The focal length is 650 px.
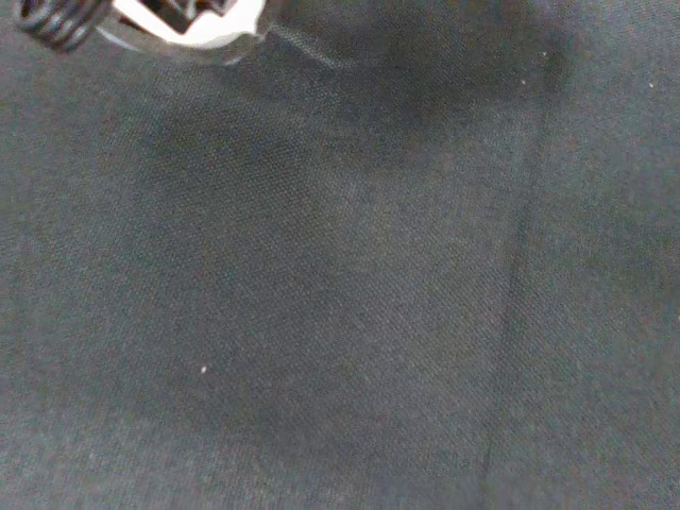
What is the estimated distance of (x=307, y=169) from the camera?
0.452ft

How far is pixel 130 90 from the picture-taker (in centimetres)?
13.8

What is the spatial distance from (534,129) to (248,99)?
6.5 centimetres

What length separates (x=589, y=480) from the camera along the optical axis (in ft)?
0.41

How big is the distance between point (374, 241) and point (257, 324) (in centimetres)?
3.0

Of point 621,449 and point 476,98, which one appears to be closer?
point 621,449

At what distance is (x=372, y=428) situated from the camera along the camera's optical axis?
121 mm

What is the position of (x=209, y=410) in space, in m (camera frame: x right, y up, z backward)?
(-0.024, -0.028, -0.118)

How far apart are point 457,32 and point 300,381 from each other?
91mm

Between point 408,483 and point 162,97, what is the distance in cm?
9.3

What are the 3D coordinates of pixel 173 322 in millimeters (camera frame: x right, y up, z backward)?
(-32, -13, -123)

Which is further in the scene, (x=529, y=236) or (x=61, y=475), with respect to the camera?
(x=529, y=236)

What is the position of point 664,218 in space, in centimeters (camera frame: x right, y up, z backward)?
(7.2, 0.8, -14.7)

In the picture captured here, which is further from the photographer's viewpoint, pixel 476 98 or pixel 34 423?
pixel 476 98

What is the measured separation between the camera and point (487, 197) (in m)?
0.14

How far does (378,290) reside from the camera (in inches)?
5.15

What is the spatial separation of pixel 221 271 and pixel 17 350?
3.8 centimetres

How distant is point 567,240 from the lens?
0.14 meters

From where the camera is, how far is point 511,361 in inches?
5.11

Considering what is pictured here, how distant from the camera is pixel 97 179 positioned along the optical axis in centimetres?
13.0

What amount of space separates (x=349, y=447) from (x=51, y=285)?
63 millimetres
